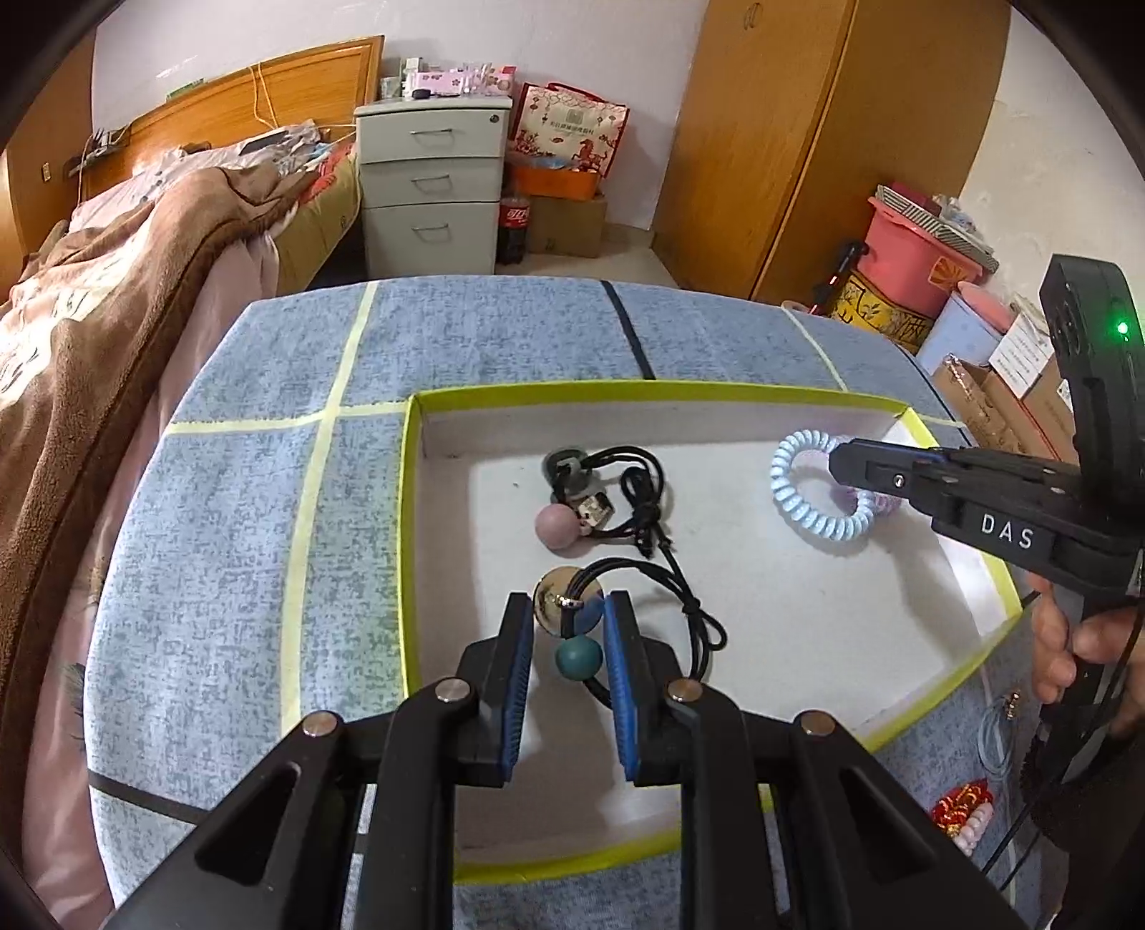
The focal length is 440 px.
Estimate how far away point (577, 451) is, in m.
0.166
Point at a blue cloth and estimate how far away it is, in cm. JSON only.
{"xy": [205, 534], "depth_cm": 13.1}
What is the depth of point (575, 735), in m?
0.117
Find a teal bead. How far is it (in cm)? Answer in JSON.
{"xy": [578, 657], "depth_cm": 11.6}
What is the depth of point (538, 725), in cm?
11.8
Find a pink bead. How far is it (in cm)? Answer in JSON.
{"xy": [558, 524], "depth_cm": 14.7}
